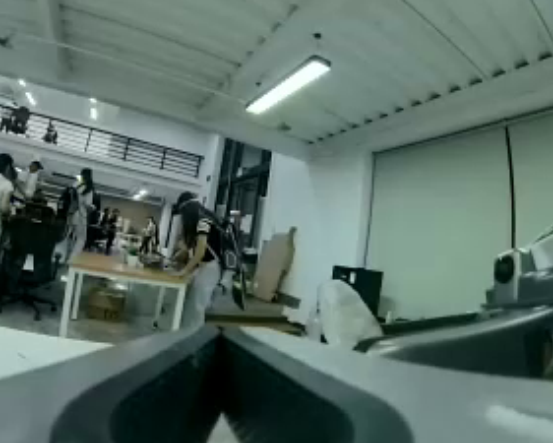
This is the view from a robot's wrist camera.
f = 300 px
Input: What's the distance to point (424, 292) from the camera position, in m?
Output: Estimated at 3.234 m.
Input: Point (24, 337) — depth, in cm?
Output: Close to 63.6 cm.
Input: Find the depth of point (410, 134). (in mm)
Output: Its depth is about 3279 mm.
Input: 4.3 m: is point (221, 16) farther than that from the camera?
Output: No
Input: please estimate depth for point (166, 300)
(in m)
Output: Approximately 3.341 m.
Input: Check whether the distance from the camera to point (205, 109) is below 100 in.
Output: No
